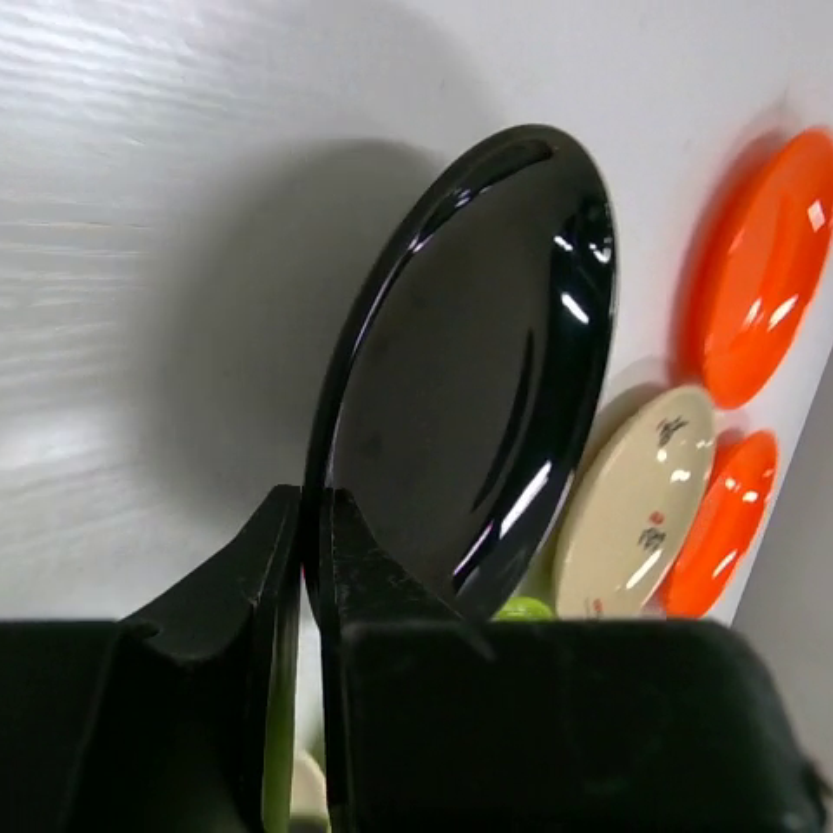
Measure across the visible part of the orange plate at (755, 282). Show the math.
Real size ≈ 13.8 cm
Opposite edges: (708, 390), (820, 128)
Size in pixels = √((820 - 708)² + (390 - 128)²) = 285 px
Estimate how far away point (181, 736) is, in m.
0.05
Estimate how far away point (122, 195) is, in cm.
14.1
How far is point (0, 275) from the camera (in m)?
0.13
